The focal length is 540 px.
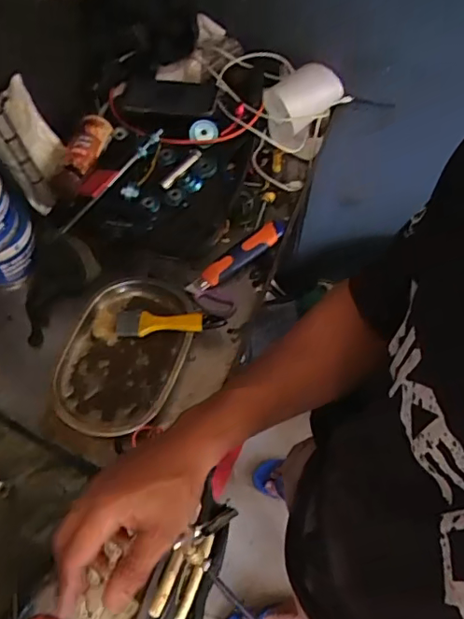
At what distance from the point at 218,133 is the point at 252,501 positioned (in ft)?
3.15

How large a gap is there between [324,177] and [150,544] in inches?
33.98

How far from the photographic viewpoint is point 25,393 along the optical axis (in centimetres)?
78.9

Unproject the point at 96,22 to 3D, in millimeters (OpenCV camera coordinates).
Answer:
(-199, -422, 790)

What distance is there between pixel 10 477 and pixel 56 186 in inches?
15.40

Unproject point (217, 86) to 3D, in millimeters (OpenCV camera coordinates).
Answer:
(-24, -357, 863)

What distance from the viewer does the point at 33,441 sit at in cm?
63.7

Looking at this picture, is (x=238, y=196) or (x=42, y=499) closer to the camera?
(x=42, y=499)

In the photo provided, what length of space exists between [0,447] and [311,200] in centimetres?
77.5

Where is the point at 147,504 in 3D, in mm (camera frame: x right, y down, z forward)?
(-64, 147, 401)

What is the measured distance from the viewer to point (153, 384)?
683 mm

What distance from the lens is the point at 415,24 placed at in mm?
812

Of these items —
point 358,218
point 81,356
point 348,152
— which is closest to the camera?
point 81,356

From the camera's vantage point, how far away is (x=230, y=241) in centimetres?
80.0

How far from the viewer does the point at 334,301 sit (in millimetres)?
484

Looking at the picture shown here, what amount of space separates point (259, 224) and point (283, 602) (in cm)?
94.8

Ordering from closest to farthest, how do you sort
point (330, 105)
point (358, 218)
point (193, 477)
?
point (193, 477), point (330, 105), point (358, 218)

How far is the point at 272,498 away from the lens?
1.41 meters

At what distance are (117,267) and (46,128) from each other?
22.6 cm

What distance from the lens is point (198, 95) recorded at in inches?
33.96

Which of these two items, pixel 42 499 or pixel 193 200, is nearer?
pixel 42 499

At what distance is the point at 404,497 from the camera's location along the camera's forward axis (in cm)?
33.3

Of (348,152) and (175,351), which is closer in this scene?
(175,351)
